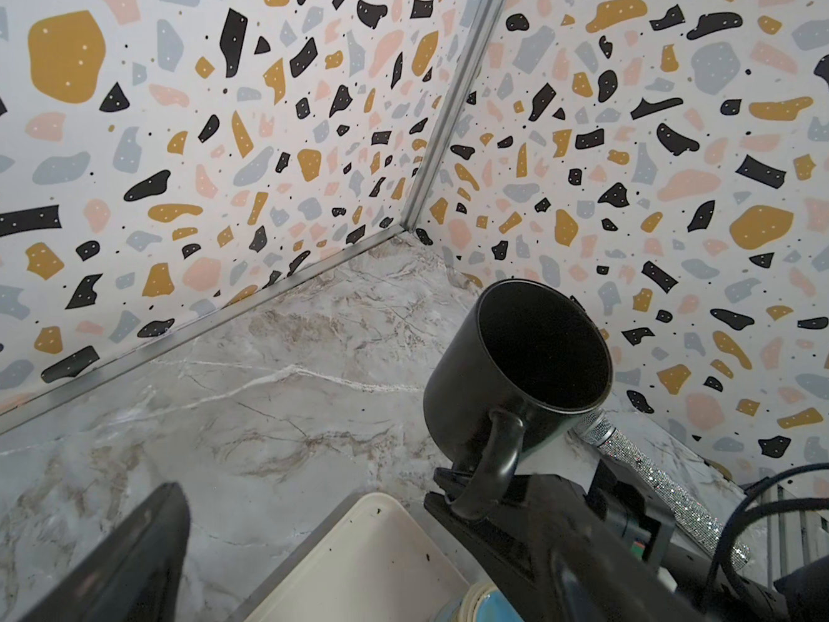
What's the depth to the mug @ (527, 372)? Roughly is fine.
12 in
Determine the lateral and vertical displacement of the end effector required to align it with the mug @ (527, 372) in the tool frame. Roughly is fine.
right: 5 in, down: 4 in
